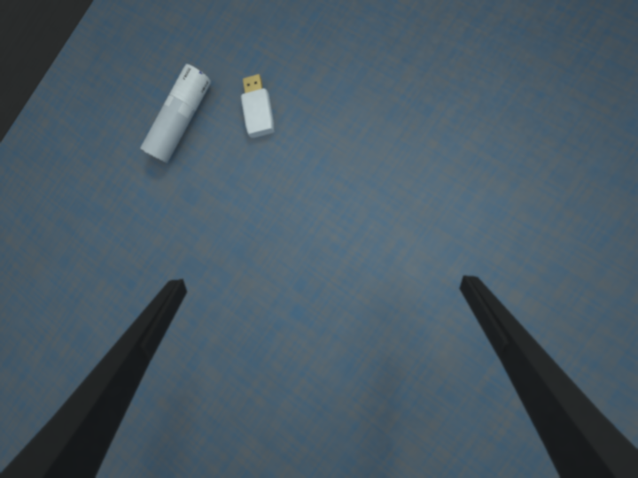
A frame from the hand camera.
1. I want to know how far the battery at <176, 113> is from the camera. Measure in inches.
around 8.1in
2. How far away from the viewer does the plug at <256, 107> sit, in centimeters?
around 20.5cm
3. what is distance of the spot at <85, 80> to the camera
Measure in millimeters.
around 238mm
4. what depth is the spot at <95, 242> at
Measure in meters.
around 0.225m
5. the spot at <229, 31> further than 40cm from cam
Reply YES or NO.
NO
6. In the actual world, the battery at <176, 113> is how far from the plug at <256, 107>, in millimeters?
around 53mm
